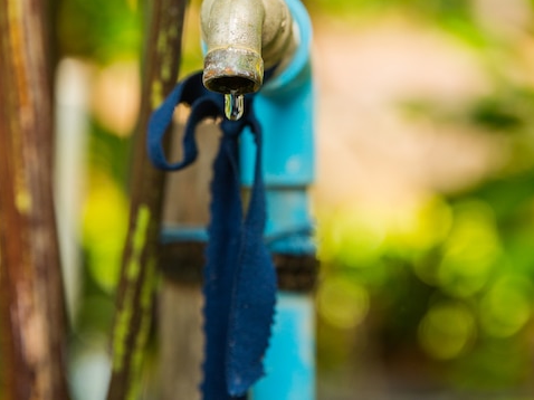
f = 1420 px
camera depth of the knotted blue cloth at pixel (226, 245) (inches) ... 21.4
depth reading for the faucet spout at pixel (242, 29) (inches) ... 18.2
